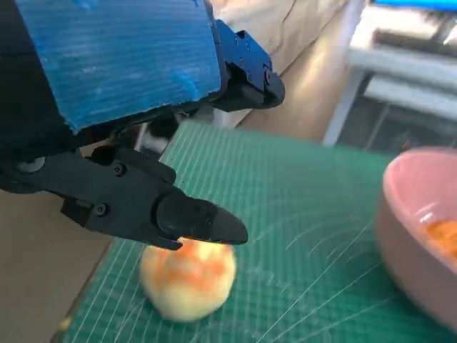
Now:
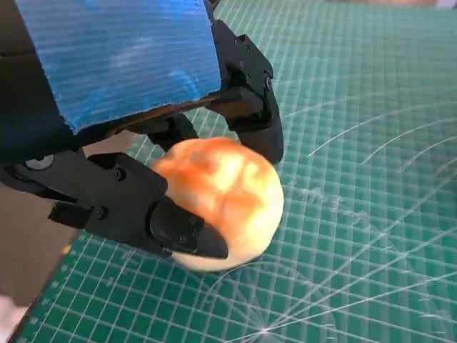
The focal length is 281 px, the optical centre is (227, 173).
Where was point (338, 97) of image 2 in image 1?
[268, 201]
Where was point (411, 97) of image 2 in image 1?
[313, 203]
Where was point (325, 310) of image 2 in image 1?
out of view
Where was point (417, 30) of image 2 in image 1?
[314, 156]
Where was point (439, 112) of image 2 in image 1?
[330, 214]
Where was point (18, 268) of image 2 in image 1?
out of view
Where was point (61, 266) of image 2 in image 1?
[61, 340]
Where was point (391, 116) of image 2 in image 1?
[302, 216]
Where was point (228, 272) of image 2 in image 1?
[200, 333]
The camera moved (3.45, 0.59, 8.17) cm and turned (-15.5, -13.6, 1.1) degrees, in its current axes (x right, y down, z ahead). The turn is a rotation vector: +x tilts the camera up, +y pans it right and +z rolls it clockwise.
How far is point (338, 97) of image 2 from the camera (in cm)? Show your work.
Match in image 1: (268, 201)
Lens distortion: small
Without the rotation = (268, 201) rotated by (15.5, 13.6, -1.1) degrees = (341, 122)
Shift in y = 122 - 97 = 25 px
Pixels from centre = 122 - 173 = -51 px
Depth = (focal length · move down - pixels from centre · move ahead) / shift = (281 · 0.59 - (-51) · 8.17) / 25 = (165.79 - (-416.67)) / 25 = 582.46 / 25 = 23.3 cm
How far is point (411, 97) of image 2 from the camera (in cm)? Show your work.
Match in image 1: (313, 203)
Lens distortion: small
Without the rotation = (313, 203) rotated by (15.5, 13.6, -1.1) degrees = (395, 123)
Shift in y = 123 - 97 = 26 px
Pixels from centre = 123 - 173 = -50 px
Depth = (focal length · move down - pixels from centre · move ahead) / shift = (281 · 0.59 - (-50) · 8.17) / 26 = (165.79 - (-408.5)) / 26 = 574.29 / 26 = 22.1 cm
